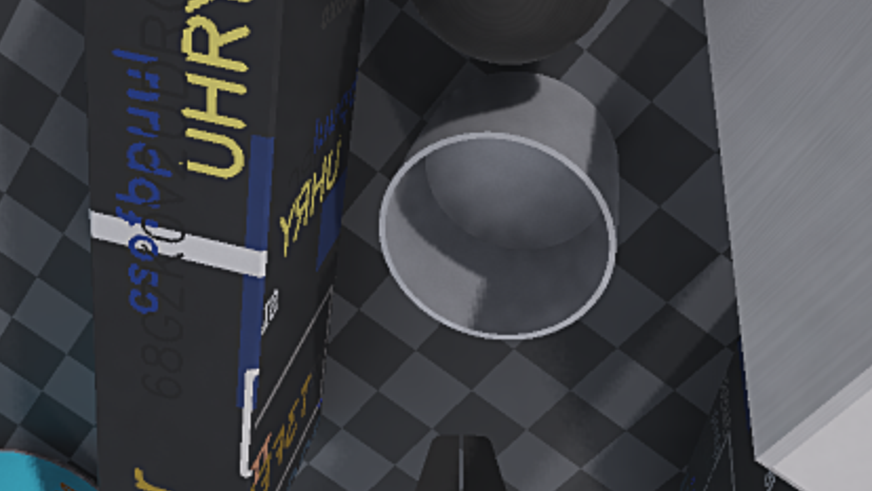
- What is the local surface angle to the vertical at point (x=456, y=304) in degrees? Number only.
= 1
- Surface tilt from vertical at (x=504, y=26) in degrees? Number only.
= 66
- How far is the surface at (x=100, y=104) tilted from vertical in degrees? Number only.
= 88
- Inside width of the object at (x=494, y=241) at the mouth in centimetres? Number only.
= 4.4
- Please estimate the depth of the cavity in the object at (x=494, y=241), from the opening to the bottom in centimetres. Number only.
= 3.2
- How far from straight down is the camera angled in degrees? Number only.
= 33
